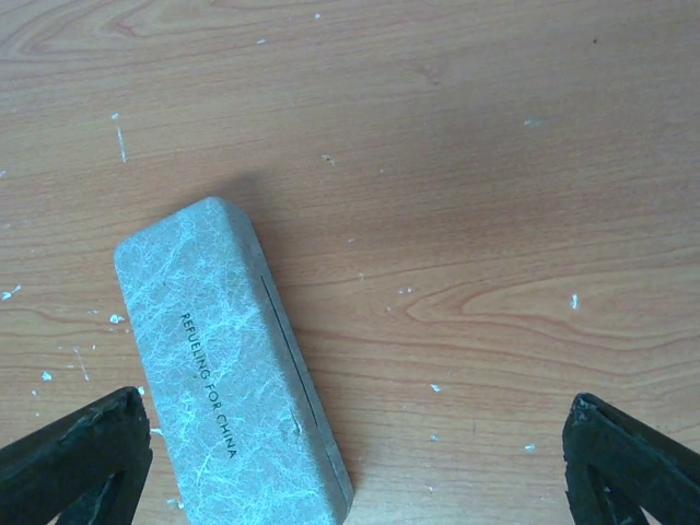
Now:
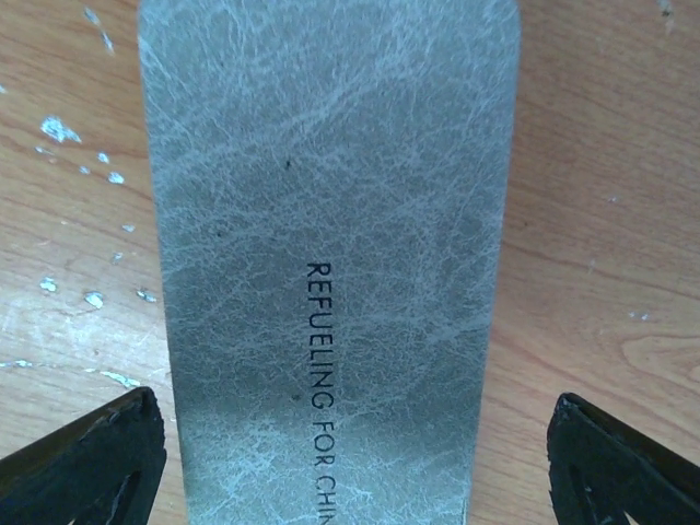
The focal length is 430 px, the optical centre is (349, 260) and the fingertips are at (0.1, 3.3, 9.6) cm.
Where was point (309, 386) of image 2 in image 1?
[198, 369]
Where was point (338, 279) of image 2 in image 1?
[193, 317]
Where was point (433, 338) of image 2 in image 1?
[237, 327]
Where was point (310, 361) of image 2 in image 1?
[194, 357]
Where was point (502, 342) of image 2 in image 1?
[335, 338]
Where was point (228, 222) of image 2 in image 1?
[151, 312]
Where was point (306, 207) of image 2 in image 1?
[174, 295]
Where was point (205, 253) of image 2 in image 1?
[146, 327]
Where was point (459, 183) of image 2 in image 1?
[221, 262]
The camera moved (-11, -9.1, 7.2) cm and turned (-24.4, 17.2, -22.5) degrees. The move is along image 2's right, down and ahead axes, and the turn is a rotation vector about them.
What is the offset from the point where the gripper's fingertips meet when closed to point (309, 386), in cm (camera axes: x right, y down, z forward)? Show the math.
Same point in image 1: (198, 369)
Lens distortion: small
Without the rotation = (198, 369) rotated by (24.4, -17.2, 22.5) degrees = (29, 80)
Disparity in y = 80 - 386 = -306 px
Pixels from centre = 80 - 260 = -180 px
Depth = (focal length * move down - pixels from centre * move ahead) / disparity = (430 * (-9.1) - (-180) * 7.2) / (-306) = (-3913 - (-1296)) / (-306) = -2617 / (-306) = 8.6 cm
Right of the camera = (x - centre x) * depth / focal length = (309 - 349) * 8.6 / 430 = -0.8 cm
Down from the camera = (y - centre y) * depth / focal length = (386 - 260) * 8.6 / 430 = 2.5 cm
Offset = (right, down, depth) - fingertips = (-0.8, 2.5, 8.6) - (0.1, 3.3, 9.6) = (-0.9, -0.8, -1.0) cm
Between the fingers? maybe
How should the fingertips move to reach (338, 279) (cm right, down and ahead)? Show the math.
Same point in image 1: (193, 317)
Lens distortion: small
Without the rotation = (193, 317) rotated by (24.4, -17.2, 22.5) degrees = (33, 12)
Disparity in x = 33 - 338 = -305 px
Pixels from centre = 33 - 349 = -316 px
Depth = (focal length * move right - pixels from centre * move ahead) / disparity = (430 * (-11) - (-316) * 7.2) / (-305) = (-4730 - (-2275.2)) / (-305) = -2454.8 / (-305) = 8.0 cm
Right of the camera = (x - centre x) * depth / focal length = (338 - 349) * 8.0 / 430 = -0.2 cm
Down from the camera = (y - centre y) * depth / focal length = (279 - 260) * 8.0 / 430 = 0.4 cm
Offset = (right, down, depth) - fingertips = (-0.2, 0.4, 8.0) - (0.1, 3.3, 9.6) = (-0.3, -2.9, -1.6) cm
Between the fingers? no
